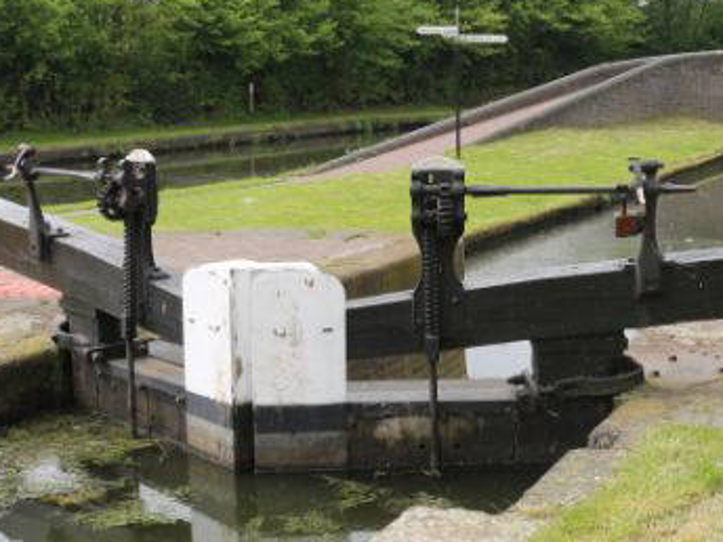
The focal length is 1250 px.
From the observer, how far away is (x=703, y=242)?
48.6 feet

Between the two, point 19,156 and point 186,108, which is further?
point 186,108

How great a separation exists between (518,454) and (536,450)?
9 cm

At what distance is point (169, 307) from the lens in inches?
257

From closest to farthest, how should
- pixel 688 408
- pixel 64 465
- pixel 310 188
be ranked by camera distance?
pixel 688 408, pixel 64 465, pixel 310 188

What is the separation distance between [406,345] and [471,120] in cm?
1944

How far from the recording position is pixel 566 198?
51.7 ft

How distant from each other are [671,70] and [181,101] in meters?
11.9

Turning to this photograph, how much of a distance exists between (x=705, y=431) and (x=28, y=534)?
2.82 m

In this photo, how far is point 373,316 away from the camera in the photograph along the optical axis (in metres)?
6.02

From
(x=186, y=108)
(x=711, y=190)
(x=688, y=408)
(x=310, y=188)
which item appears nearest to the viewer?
(x=688, y=408)

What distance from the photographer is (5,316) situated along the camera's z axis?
7.92m

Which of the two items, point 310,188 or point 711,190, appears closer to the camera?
point 310,188

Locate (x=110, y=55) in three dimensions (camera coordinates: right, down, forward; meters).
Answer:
(-5.65, -4.91, 29.12)

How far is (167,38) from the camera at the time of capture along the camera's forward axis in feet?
97.4

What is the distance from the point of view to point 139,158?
6432 millimetres

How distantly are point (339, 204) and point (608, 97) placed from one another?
13.8 meters

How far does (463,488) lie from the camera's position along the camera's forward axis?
5.79m

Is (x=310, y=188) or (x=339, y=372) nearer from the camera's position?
(x=339, y=372)

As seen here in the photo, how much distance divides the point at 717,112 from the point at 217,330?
2403 cm

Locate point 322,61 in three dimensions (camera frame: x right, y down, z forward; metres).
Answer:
(-1.09, -5.82, 35.03)

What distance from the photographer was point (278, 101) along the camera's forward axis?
33.7 meters

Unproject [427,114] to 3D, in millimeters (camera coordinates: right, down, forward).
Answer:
(1811, -4328, 34650)
